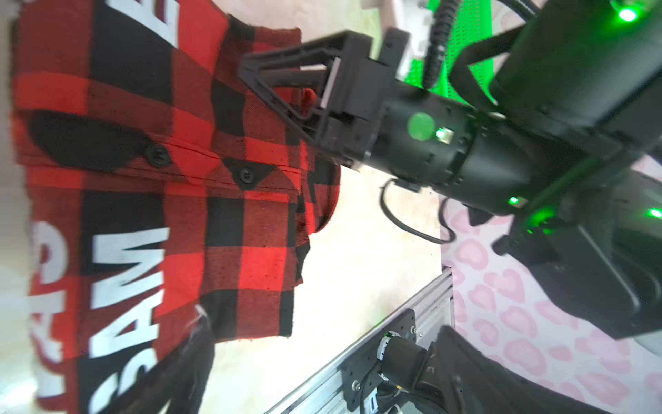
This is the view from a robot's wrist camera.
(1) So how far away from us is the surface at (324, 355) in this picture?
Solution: 12.4 inches.
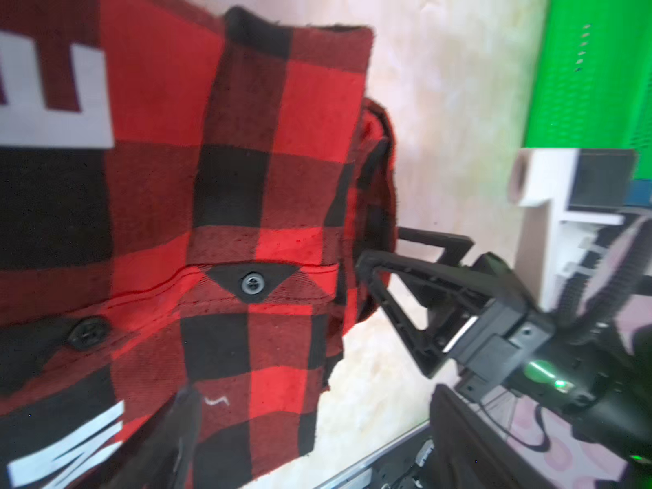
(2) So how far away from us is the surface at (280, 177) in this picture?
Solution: 5.0 inches.
